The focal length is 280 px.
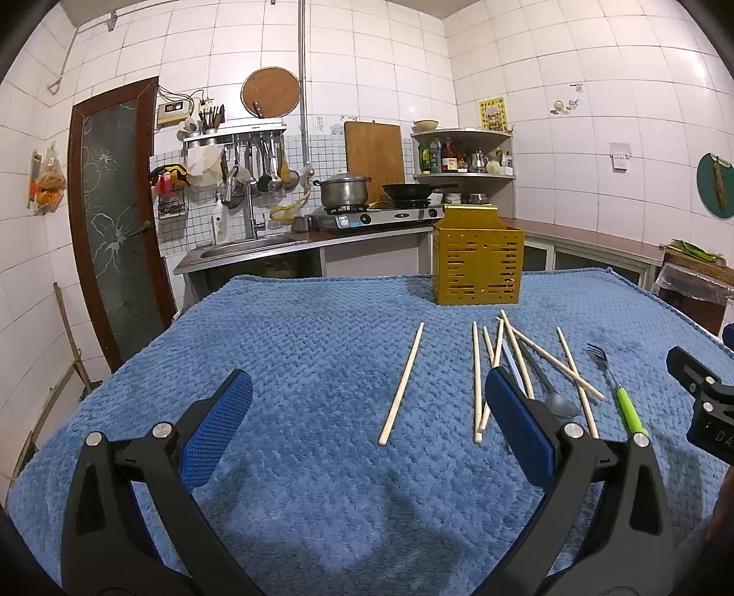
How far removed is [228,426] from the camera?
0.274 ft

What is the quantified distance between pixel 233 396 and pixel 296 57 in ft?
6.560

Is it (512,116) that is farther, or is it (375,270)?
(512,116)

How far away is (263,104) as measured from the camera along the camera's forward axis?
1319mm

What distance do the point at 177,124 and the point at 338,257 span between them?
1239 mm

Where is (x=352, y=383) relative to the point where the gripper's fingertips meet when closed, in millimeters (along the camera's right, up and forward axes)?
(-15, -60, 157)

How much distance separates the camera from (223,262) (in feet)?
3.245

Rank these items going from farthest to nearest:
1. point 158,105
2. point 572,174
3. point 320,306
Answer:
point 572,174
point 158,105
point 320,306

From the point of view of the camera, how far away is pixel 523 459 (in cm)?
6.7

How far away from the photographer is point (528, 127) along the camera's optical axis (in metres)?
1.484

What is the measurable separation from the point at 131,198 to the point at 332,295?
1485mm

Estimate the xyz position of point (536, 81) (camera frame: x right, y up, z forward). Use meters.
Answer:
(1.165, 1.448, 1.261)

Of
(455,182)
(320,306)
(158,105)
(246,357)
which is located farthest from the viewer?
(455,182)

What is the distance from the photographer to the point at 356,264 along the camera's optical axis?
4.363 ft

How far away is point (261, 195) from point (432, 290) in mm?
1303

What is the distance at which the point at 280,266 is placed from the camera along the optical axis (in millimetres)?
1196

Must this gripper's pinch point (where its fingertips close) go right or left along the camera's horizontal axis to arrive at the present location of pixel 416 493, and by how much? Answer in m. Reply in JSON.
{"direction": "right", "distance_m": 0.035}

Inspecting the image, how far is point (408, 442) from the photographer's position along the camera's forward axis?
0.679 feet

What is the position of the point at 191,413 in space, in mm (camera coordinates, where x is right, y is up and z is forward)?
(-55, -38, 71)

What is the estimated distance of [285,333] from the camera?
0.398 meters

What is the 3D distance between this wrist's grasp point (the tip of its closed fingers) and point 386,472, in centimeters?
11.0

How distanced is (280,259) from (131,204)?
1014 mm

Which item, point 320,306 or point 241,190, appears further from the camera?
point 241,190

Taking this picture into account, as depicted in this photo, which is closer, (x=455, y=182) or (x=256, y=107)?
(x=256, y=107)

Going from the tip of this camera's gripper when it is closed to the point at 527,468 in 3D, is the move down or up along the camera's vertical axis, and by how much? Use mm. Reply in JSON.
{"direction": "down", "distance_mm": 18}

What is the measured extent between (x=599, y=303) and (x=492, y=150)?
5.890 feet

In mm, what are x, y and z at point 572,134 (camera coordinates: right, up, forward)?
(1290, 997, 1216)
